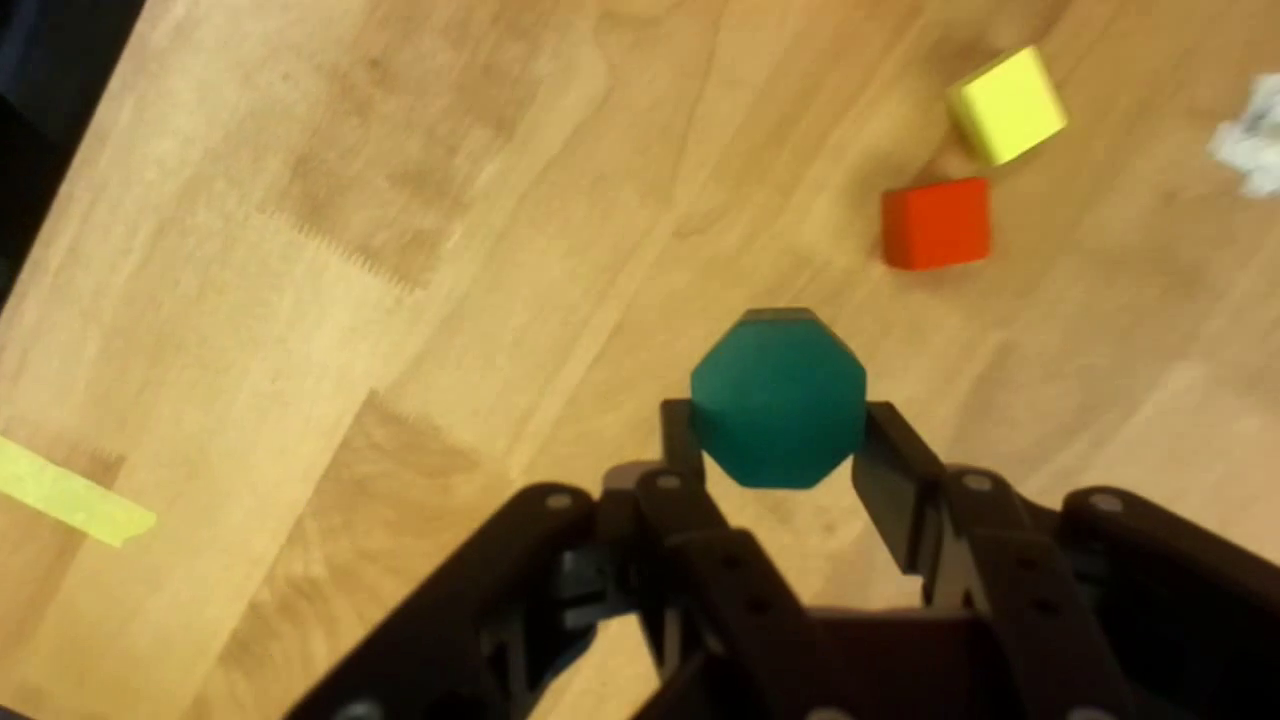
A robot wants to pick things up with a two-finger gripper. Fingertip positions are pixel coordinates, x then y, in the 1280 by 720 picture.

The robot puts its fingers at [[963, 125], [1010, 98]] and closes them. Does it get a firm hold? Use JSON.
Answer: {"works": false, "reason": "too_narrow"}

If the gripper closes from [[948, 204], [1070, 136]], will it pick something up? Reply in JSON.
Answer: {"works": false, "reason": "slips"}

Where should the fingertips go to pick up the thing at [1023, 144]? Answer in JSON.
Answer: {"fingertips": [[914, 146], [1061, 82]]}

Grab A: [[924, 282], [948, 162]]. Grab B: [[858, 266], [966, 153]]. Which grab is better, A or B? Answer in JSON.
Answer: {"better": "A", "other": "blocked"}

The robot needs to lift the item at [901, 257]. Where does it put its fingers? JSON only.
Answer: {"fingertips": [[916, 150], [932, 291]]}

